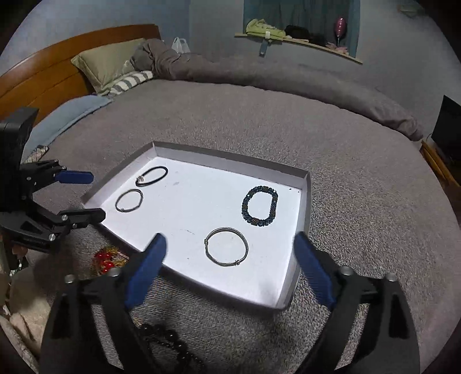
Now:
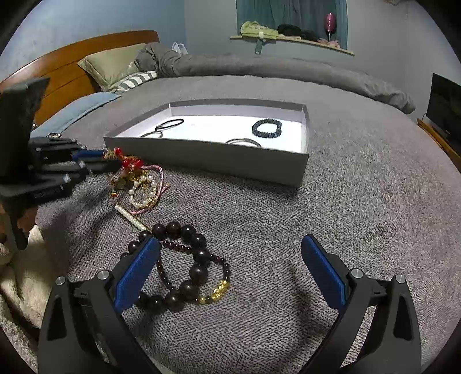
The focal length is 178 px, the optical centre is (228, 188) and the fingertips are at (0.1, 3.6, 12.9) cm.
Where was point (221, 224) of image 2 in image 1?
[200, 333]
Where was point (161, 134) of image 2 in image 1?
[140, 196]
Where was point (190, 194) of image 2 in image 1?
[170, 302]
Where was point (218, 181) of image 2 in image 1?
[197, 297]
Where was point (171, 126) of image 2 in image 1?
[152, 182]
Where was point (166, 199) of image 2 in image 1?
[148, 300]
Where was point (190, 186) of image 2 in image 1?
[170, 295]
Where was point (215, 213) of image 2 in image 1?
[194, 324]
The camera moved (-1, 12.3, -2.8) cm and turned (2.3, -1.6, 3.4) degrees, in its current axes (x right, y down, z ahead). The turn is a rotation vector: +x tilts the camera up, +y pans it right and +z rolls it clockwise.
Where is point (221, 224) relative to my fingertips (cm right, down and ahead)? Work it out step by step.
Same point in image 1: (200, 333)
Lens distortion: too large to triangulate
Depth by eye ≈ 15.8 cm
Right of the camera = (x - centre x) · depth / focal length = (221 - 228) · 15.8 / 178 = -0.6 cm
Down from the camera = (y - centre y) · depth / focal length = (224 - 188) · 15.8 / 178 = 3.2 cm
Offset = (right, down, depth) - fingertips = (-0.6, 3.2, 15.8) - (0.1, 3.6, 12.9) = (-0.7, -0.4, 2.9) cm
Between the fingers? no
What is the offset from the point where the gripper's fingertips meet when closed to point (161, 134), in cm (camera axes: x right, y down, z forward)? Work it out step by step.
Same point in image 1: (140, 196)
Lens distortion: too large to triangulate
Depth by eye ≈ 27.7 cm
Right of the camera ≈ -11.4 cm
Down from the camera ≈ -9.3 cm
Offset = (right, down, depth) - fingertips = (-11.4, -9.3, 27.7) - (0.1, 3.6, 12.9) = (-11.5, -12.9, 14.8) cm
Between the fingers? no
